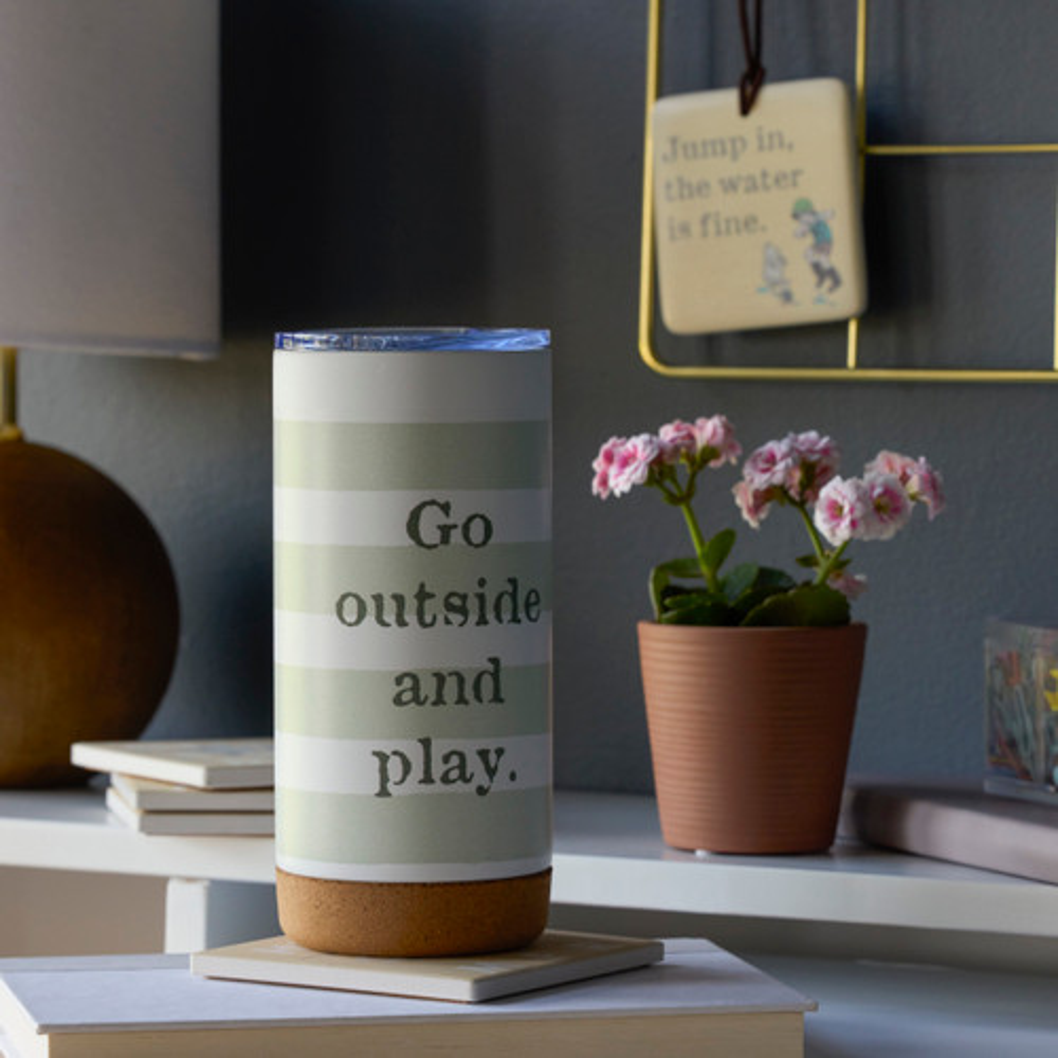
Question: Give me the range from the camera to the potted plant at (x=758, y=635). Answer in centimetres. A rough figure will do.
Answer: 99 centimetres

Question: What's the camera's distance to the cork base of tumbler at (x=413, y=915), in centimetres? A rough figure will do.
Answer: 78 centimetres

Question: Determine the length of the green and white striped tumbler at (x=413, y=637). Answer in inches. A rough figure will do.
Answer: 7 inches

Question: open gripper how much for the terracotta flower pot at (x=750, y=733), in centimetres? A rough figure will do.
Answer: 8 centimetres

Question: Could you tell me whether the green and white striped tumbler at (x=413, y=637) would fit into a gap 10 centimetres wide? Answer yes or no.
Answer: Yes

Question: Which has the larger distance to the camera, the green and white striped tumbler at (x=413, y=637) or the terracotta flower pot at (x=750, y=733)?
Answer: The terracotta flower pot

